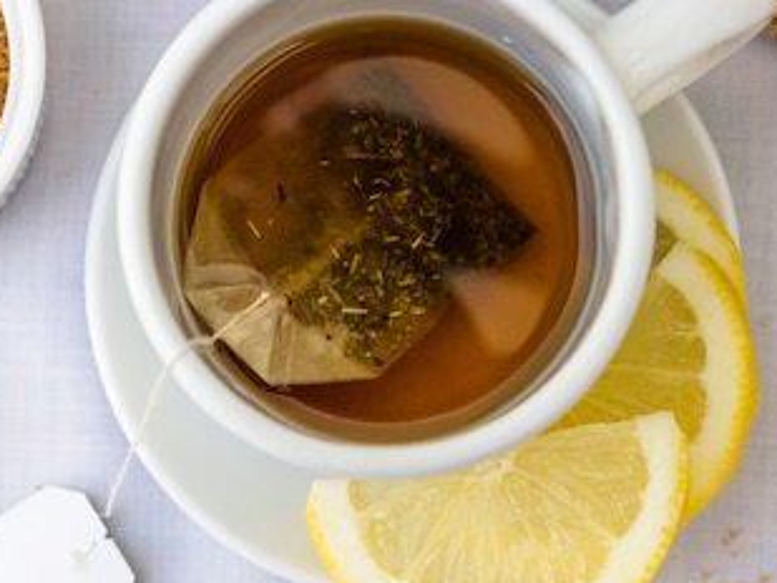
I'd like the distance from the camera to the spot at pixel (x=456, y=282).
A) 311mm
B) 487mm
B

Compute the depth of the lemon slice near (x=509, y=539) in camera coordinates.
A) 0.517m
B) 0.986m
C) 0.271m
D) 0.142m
A

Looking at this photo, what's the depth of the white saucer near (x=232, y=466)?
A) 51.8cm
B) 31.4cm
A

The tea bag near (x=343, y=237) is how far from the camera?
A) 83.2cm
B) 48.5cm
B

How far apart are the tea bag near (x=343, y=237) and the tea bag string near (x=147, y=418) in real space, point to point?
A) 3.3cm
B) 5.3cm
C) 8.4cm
B

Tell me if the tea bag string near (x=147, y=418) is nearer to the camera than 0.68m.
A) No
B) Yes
B

